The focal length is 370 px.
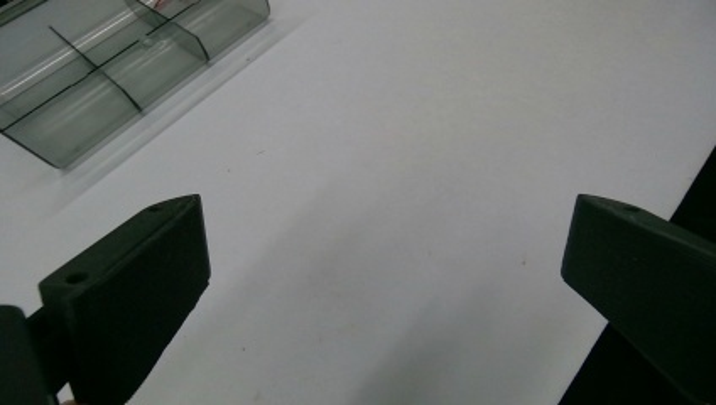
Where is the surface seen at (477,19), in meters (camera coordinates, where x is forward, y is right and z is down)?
(0.259, 0.084, -0.130)

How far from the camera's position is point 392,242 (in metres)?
0.183

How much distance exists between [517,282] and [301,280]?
10.1 cm

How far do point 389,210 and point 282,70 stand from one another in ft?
0.443

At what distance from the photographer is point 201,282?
8.9 centimetres

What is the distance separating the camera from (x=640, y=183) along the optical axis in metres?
0.183

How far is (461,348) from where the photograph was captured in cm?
15.6

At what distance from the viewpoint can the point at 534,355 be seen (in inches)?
5.94

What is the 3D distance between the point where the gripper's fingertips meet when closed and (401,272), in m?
0.068

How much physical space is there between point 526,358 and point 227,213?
0.533ft

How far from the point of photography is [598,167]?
0.623ft

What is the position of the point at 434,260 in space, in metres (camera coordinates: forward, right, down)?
(0.176, 0.037, 0.028)

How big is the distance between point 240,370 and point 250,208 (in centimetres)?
8.3

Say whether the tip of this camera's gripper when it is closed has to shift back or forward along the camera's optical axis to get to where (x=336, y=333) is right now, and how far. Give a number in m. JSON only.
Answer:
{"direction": "forward", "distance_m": 0.051}

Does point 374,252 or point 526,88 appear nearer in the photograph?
point 374,252

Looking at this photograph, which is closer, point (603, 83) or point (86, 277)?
point (86, 277)

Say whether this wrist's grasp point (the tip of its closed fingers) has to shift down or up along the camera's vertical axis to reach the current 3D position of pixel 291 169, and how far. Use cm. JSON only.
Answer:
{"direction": "up", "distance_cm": 2.7}

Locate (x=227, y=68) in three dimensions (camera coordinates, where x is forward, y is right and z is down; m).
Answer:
(0.265, -0.095, -0.098)

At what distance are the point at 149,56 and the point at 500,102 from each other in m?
0.254

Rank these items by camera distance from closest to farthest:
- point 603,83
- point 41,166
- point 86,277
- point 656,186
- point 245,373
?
point 86,277 → point 245,373 → point 656,186 → point 603,83 → point 41,166

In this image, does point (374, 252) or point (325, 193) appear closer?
point (374, 252)

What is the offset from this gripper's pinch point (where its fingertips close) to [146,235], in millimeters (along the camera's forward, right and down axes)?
(-42, -51, -1)

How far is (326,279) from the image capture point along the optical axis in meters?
0.178

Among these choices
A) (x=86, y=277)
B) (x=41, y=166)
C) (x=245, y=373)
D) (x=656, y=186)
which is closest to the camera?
(x=86, y=277)

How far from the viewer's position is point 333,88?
0.242 meters

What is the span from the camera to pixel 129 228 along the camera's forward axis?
0.074m

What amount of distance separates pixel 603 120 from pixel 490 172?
74 millimetres
